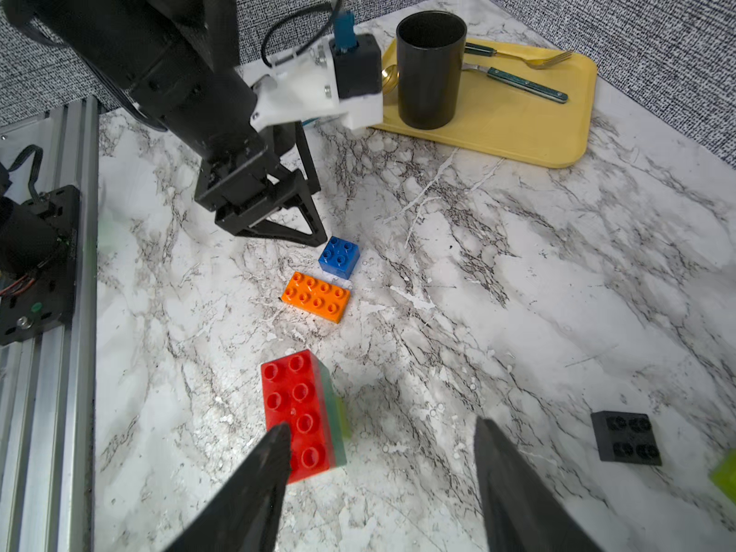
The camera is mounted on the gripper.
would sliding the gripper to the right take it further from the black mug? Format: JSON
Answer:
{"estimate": false}
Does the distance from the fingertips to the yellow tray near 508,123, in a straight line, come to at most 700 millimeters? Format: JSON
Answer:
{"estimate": true}
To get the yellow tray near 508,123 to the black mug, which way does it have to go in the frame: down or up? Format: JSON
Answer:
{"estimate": "up"}
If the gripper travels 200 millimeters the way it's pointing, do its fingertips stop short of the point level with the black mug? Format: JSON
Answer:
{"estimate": true}
